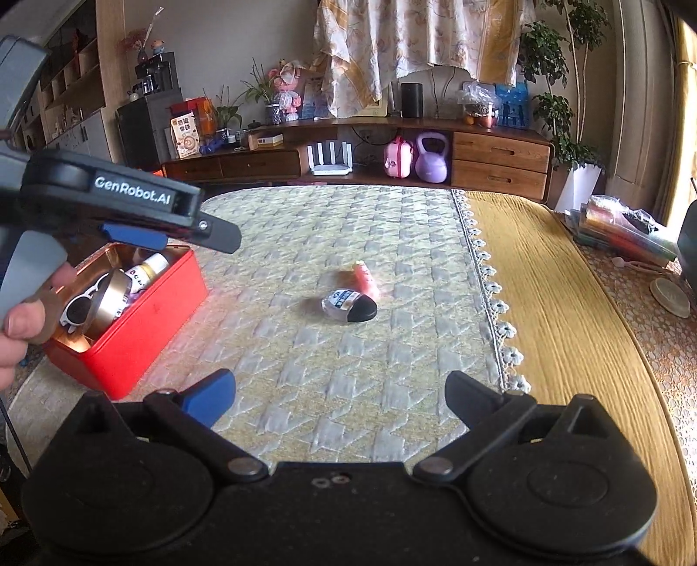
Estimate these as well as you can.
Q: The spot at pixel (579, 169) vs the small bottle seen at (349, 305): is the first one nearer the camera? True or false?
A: False
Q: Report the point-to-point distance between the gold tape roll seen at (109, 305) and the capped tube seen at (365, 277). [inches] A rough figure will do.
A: 10
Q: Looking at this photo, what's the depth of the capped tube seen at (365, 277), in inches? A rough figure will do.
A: 13
